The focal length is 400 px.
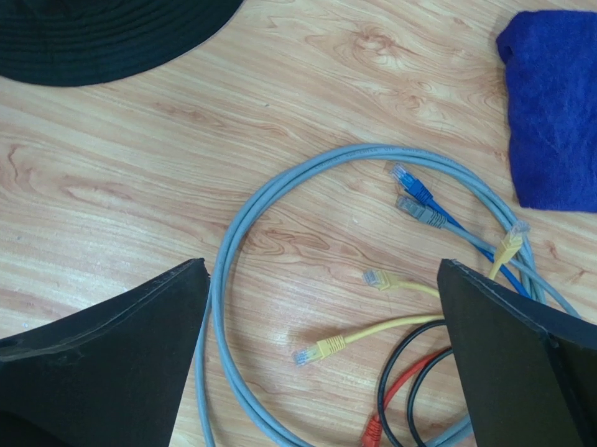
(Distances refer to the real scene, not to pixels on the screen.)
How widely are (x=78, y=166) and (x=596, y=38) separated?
1.436 feet

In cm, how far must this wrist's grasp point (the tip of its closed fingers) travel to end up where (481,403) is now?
6.8

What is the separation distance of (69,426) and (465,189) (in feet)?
1.11

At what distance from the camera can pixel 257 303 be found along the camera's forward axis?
1.077 feet

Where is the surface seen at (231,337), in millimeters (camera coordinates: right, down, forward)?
(-53, 92, 327)

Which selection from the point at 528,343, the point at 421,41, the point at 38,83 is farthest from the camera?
the point at 421,41

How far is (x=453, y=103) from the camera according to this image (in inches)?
13.46

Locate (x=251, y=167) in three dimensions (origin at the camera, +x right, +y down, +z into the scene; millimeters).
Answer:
(-37, -45, 326)

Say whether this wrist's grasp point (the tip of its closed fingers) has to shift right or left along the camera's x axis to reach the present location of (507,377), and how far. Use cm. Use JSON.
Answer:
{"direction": "right", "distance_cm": 4.0}

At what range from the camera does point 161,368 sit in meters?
0.11

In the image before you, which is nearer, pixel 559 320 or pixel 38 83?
pixel 559 320

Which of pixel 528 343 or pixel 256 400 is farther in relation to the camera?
pixel 256 400

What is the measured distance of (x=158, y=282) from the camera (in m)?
0.12

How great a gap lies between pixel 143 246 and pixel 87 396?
0.25 meters

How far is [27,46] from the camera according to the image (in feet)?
0.95

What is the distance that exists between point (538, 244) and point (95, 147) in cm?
38.6

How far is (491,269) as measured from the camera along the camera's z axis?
0.32 m

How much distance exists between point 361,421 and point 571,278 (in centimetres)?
23.5

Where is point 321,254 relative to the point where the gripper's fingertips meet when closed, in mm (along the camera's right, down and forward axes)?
(10, 9, 183)

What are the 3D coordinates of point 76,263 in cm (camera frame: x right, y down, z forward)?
(-16.9, 3.1, 31.5)

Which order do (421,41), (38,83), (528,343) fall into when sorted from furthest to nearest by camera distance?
(421,41), (38,83), (528,343)

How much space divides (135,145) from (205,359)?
0.580ft

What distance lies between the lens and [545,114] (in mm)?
326

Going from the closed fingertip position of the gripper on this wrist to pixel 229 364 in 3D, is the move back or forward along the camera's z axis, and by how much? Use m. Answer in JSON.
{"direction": "forward", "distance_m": 0.160}

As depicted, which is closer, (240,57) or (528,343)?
(528,343)

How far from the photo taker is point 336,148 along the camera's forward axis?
0.33 metres

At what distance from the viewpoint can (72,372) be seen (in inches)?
2.92
